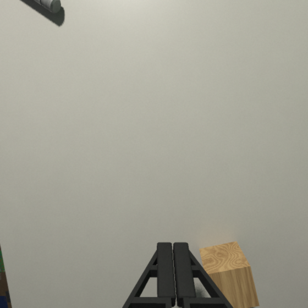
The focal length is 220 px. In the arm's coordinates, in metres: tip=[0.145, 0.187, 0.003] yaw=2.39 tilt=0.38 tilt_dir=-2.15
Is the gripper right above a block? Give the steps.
Block: at (230, 274)
Going straight down, the gripper lands at: (171, 210)
Error right in the image ≈ 0.037 m
Error up in the image ≈ -0.028 m
Image right, in the arm's axes = (cos(yaw), sin(yaw)) = (cos(2.39), sin(2.39)) = (-0.731, 0.683)
Image up, in the arm's axes = (-sin(yaw), cos(yaw)) = (-0.683, -0.731)
Move = error right × image right + error up × image up = 0.037 × (-0.731, 0.683) + (-0.028) × (-0.683, -0.731) = (-0.008, 0.046) m
Goal = tip + move = (0.145, 0.187) + (-0.008, 0.046) = (0.137, 0.233) m
Distance to move = √((-0.008)² + 0.046²) = 0.047 m
Lined up (within 0.02 m)? 0.047 ≥ 0.02, so no
